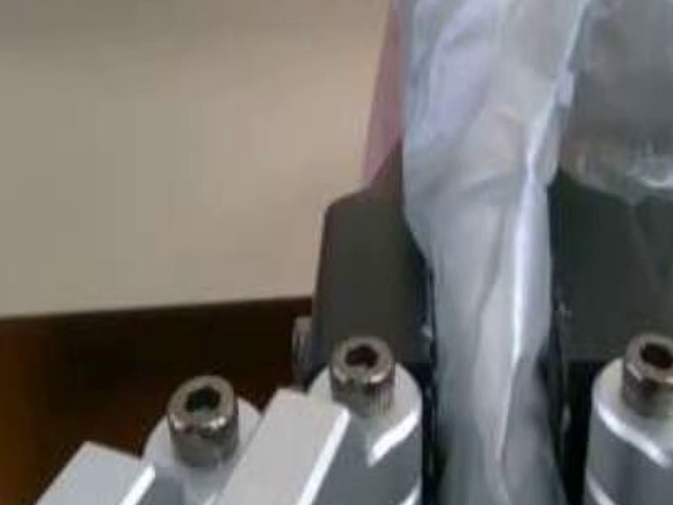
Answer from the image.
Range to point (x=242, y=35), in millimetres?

Approximately 327 mm.

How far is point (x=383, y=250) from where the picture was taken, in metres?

Roughly 0.112 m from the viewpoint.

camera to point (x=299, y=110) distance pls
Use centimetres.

34.6 cm from the camera.

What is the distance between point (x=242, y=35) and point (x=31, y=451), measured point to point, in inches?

Estimated: 13.5 in.

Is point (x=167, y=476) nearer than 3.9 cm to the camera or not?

no

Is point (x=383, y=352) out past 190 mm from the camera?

no

